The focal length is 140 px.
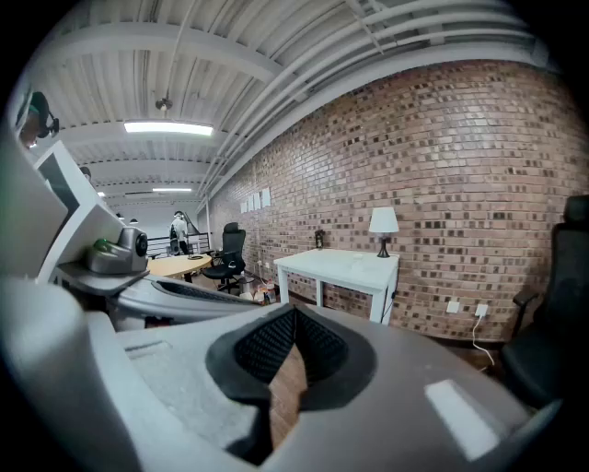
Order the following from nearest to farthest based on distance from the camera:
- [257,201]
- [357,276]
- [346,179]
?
[357,276] < [346,179] < [257,201]

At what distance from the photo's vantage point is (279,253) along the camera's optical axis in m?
2.037

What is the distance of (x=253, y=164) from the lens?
7.882 ft

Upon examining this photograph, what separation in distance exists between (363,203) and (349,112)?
3.137 feet

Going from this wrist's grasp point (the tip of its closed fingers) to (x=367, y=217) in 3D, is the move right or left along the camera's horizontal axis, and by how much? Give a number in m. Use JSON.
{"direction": "right", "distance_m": 0.628}

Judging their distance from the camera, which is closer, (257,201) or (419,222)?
(419,222)

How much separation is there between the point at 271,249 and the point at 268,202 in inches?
29.35

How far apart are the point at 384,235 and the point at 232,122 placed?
2986 mm

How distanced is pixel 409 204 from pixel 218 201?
15.870ft

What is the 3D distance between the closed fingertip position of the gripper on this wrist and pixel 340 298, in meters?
1.504

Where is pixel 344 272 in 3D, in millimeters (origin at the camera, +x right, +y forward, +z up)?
(274, 745, -209)

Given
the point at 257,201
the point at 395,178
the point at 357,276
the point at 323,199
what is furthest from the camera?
the point at 257,201

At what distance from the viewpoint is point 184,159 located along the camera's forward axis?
9.281ft

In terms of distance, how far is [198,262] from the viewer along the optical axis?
114.1cm

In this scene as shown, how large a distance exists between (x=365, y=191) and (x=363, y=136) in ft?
1.710

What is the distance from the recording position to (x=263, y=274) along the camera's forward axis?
7.907 feet

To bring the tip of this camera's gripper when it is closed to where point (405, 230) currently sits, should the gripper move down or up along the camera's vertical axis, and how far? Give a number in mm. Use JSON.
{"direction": "up", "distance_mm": 86}

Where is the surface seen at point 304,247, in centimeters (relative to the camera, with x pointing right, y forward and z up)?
(9.9, 168.2, -14.9)

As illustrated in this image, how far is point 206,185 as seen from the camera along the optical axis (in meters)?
3.950

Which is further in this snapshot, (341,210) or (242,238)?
(242,238)

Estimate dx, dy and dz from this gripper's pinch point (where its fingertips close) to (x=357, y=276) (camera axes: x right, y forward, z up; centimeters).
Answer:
(32.5, 56.3, -15.8)

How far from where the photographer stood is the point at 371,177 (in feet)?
3.465

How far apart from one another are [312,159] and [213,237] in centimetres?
507.4

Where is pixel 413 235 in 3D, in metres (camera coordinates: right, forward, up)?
(0.890, 0.868, -0.002)

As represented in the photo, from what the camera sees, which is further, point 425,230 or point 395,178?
point 395,178

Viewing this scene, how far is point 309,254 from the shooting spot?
122.4 centimetres

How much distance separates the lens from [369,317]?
3.805 feet
